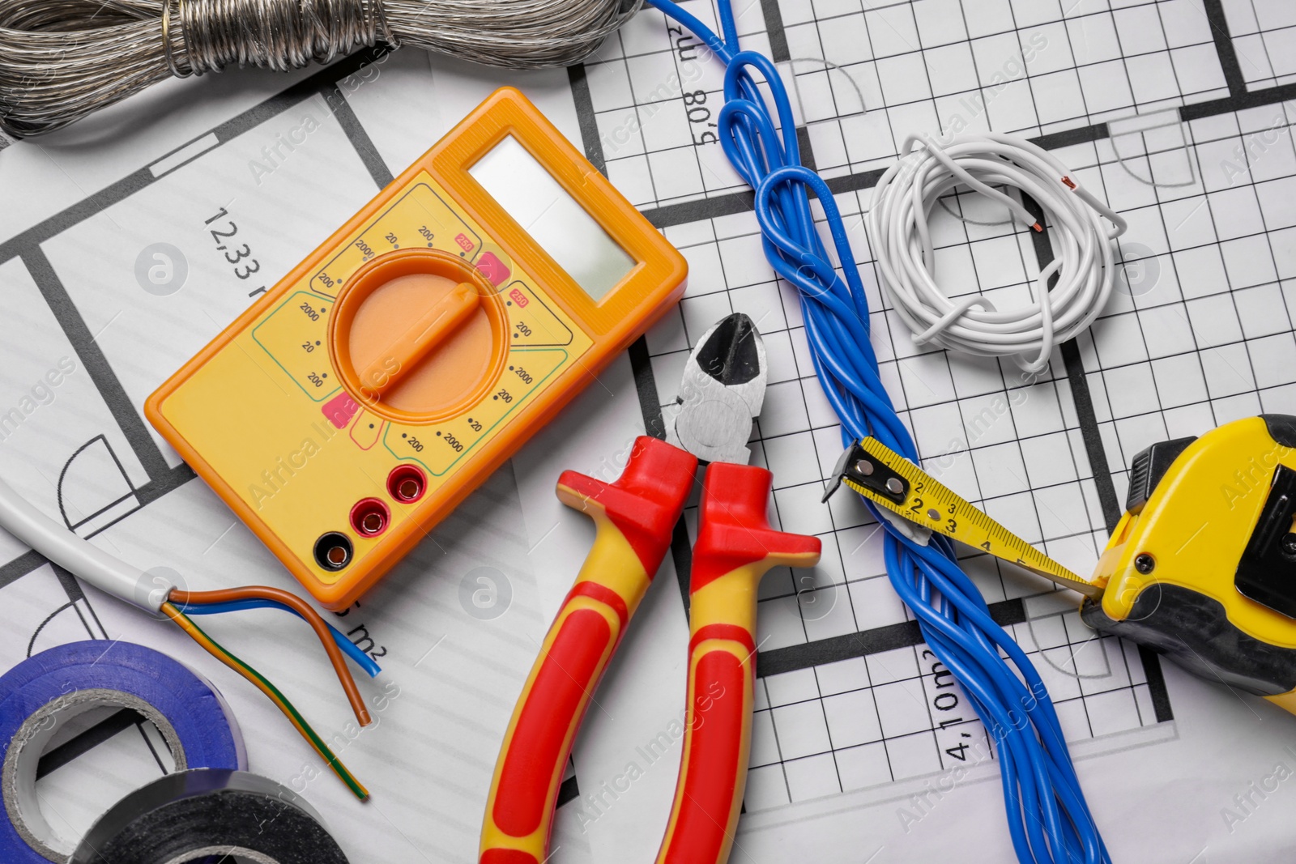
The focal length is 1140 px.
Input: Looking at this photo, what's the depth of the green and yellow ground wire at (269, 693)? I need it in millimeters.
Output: 289
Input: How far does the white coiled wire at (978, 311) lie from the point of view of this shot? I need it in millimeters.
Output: 306
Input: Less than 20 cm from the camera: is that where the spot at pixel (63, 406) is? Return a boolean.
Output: false
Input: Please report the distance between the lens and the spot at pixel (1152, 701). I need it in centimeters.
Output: 30.7
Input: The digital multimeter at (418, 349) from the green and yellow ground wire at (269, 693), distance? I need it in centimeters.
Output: 9.6
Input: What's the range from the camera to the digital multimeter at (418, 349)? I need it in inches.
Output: 11.3
